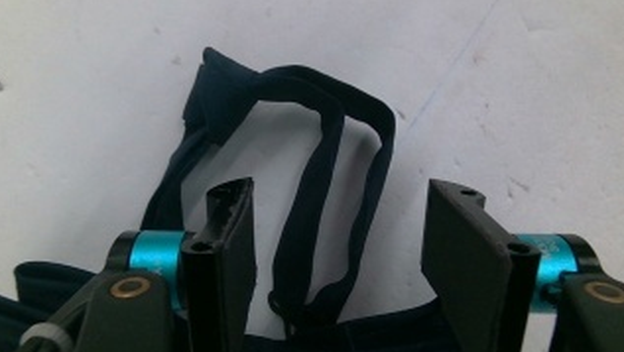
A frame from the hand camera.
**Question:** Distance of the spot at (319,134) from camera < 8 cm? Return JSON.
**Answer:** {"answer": false}

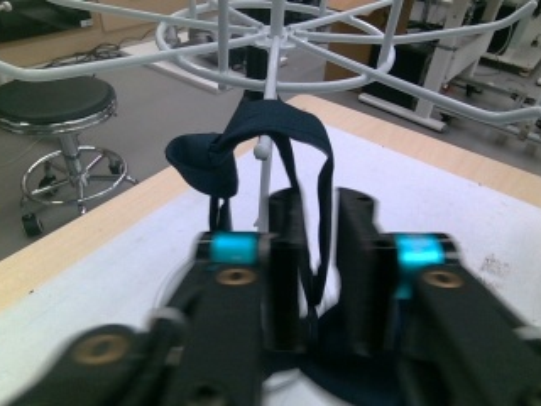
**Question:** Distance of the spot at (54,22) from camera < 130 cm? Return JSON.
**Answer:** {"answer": false}

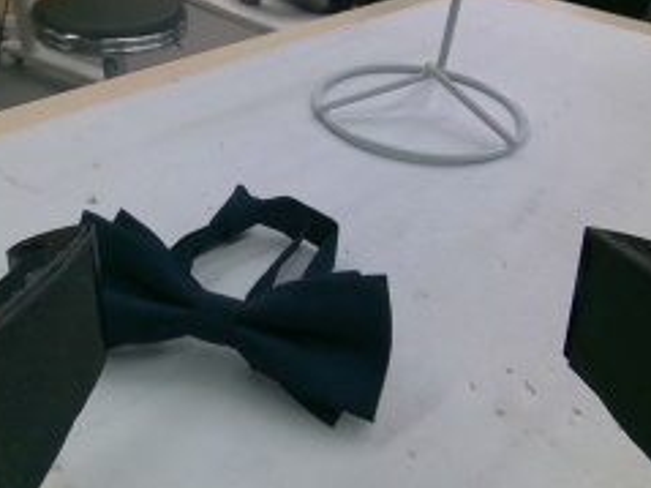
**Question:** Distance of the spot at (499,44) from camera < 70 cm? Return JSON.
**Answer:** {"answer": true}

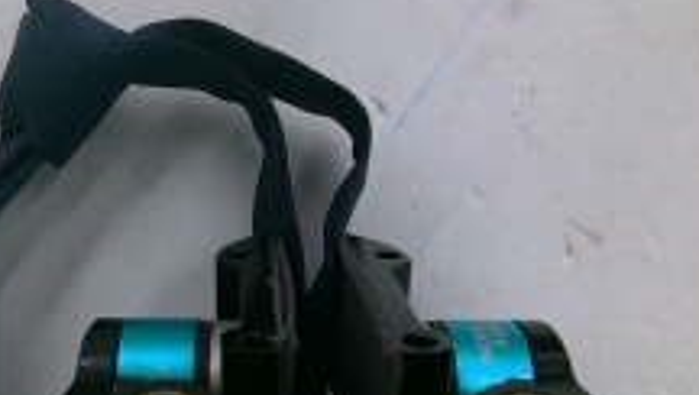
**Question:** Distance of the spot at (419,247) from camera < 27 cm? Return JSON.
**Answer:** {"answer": true}

